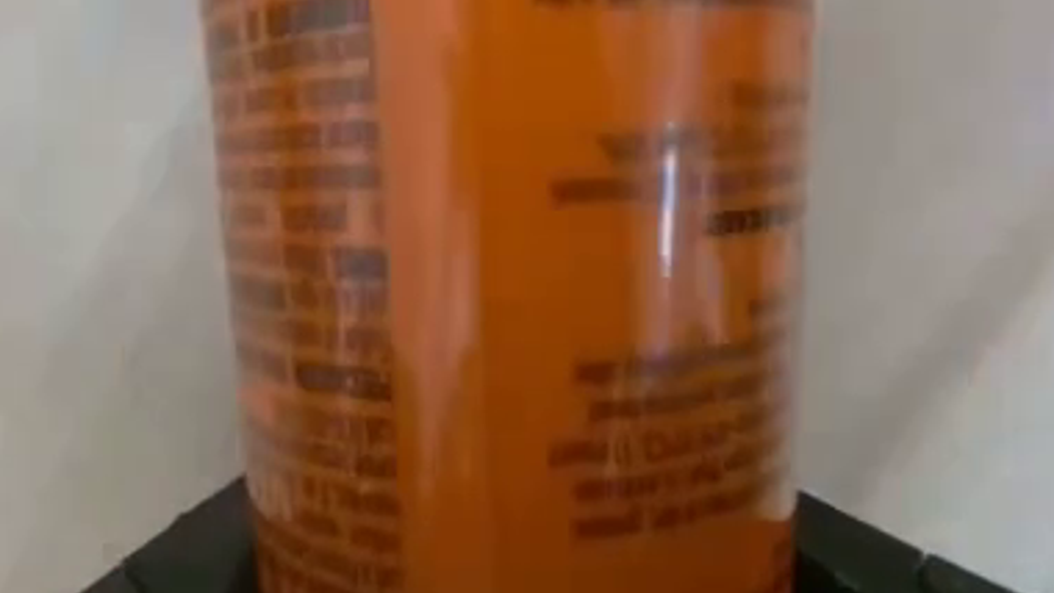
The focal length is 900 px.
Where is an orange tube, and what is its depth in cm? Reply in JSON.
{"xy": [517, 311], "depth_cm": 6.0}
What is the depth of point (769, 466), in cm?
6.8
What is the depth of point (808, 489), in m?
0.126
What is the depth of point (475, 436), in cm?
6.1
